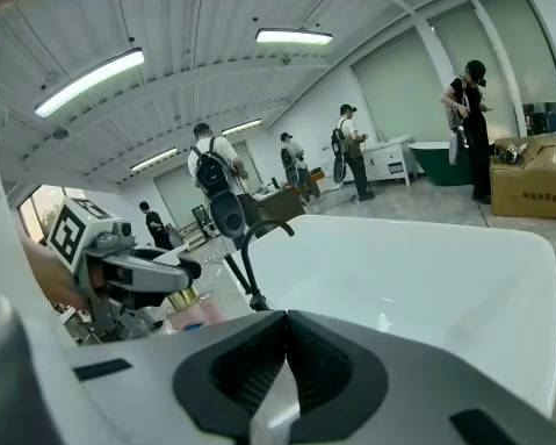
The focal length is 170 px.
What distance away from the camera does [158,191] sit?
178.24 inches

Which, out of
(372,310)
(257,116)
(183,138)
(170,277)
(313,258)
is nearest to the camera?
(170,277)

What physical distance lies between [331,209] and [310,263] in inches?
76.41

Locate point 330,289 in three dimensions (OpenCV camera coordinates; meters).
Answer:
(0.358, 0.468, 1.132)

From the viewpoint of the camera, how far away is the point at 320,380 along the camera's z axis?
6.2cm

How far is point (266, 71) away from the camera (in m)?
2.856

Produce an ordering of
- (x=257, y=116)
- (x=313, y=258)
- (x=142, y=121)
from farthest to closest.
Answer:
(x=257, y=116)
(x=142, y=121)
(x=313, y=258)

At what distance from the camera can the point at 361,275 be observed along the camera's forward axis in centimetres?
97.0

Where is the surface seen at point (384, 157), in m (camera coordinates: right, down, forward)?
(1.885, -1.182, 2.708)

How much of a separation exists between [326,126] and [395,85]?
1892 mm

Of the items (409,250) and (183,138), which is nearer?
(409,250)

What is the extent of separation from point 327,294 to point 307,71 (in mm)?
4484

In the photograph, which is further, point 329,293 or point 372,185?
point 372,185

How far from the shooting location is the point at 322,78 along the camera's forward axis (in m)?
3.400

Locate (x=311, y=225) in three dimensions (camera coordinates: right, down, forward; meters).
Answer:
(0.251, 0.025, 1.289)

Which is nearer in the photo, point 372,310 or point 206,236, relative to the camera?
point 372,310

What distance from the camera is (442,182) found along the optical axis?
6.166 feet

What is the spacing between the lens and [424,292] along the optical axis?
62.4 centimetres

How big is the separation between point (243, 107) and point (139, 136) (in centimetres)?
258.7

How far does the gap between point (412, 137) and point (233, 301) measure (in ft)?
12.510

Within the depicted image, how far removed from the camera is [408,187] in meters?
2.452

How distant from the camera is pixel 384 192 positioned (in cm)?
270.7

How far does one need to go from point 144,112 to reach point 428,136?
16.133 ft
